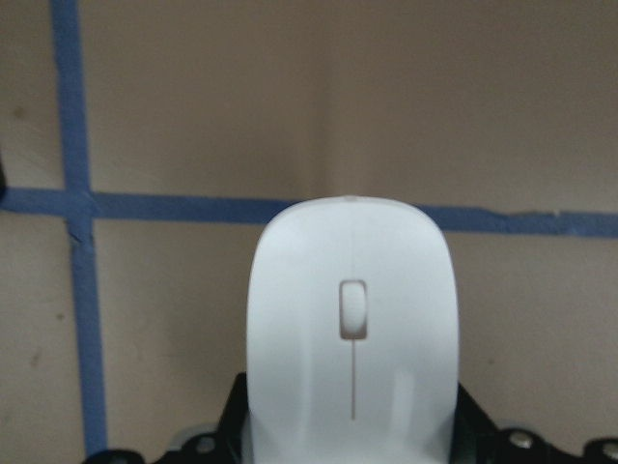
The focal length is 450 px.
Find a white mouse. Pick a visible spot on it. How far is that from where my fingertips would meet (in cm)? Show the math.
Where the fingertips would meet: pixel (343, 393), depth ≈ 16.0 cm
White mouse: pixel (352, 333), depth ≈ 12.6 cm
Forward = object depth - fingertip depth = 12.6 - 16.0 = -3.4 cm
Right of the fingertips ≈ 0.0 cm
Down from the fingertips ≈ -2.9 cm
Straight-line distance = sqrt(forward^2 + right^2 + down^2) = sqrt((-3.4)^2 + 0.0^2 + (-2.9)^2) = 4.5 cm
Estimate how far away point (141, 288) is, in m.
0.18
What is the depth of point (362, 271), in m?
0.12
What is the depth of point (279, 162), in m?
0.17
